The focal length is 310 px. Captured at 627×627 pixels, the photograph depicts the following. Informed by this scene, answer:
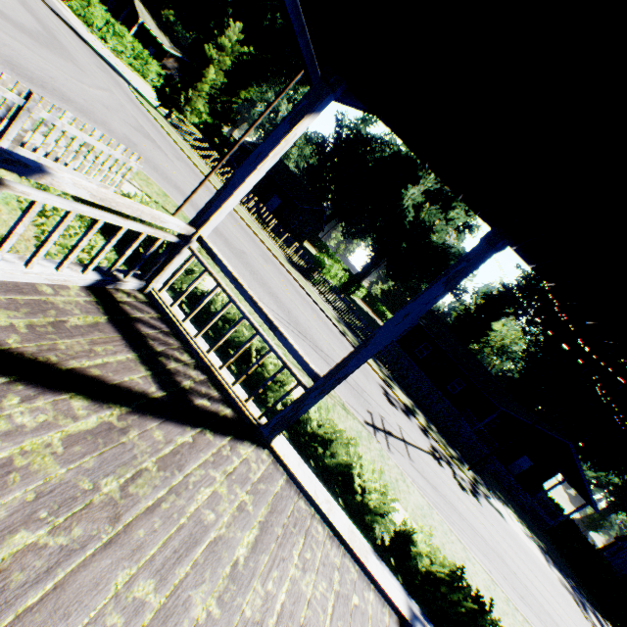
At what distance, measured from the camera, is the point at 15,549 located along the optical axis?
1.59 metres

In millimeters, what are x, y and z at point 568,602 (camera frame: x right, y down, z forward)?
(12325, 13934, 15141)

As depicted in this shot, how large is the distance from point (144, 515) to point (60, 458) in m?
0.67

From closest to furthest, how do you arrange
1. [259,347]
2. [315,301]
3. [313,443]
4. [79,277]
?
[79,277], [313,443], [259,347], [315,301]

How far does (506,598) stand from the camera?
353 inches

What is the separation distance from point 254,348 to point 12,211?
170 inches

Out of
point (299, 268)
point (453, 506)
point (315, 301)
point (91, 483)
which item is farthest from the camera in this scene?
point (299, 268)

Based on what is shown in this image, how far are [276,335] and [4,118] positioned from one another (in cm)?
593

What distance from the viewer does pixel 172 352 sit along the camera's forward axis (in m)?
3.68

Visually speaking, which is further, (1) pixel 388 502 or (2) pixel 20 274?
(1) pixel 388 502

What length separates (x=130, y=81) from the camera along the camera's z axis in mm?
25812

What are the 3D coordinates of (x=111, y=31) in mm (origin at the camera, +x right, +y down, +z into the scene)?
(-19914, -27725, 30859)

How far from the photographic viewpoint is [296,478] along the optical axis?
3.68m

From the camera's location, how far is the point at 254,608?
90.7 inches

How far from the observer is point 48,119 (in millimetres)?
5500

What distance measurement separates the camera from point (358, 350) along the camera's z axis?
345 cm

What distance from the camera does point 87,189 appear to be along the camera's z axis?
2.50 metres

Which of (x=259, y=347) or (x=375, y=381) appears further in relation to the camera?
(x=375, y=381)

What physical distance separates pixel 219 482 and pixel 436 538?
785 centimetres

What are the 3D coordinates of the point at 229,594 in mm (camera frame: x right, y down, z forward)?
(-600, 2009, 2244)

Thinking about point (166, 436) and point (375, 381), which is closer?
point (166, 436)

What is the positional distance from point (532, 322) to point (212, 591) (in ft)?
188

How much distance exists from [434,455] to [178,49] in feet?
191
